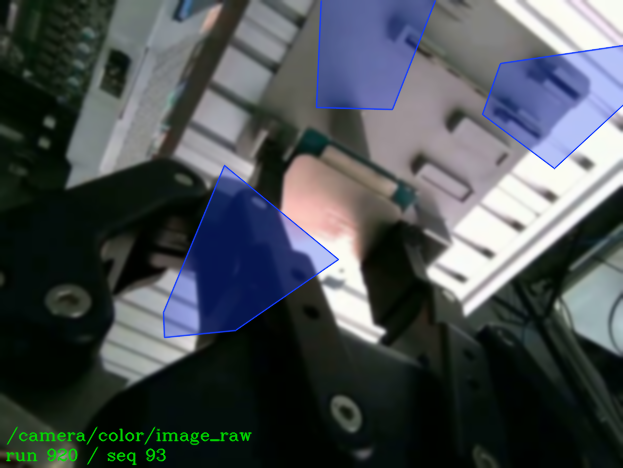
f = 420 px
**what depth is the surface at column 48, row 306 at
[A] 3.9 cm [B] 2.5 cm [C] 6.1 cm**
C

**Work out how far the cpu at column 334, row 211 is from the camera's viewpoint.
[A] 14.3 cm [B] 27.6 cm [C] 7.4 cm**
A

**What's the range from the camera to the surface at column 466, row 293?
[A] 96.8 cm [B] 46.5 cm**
B

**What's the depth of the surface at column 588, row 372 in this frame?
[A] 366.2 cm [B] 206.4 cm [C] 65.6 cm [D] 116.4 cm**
D

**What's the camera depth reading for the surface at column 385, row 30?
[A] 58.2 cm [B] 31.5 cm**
B

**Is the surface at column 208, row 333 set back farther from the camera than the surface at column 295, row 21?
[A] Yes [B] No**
B

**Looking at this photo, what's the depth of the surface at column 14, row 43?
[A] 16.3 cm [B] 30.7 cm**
B

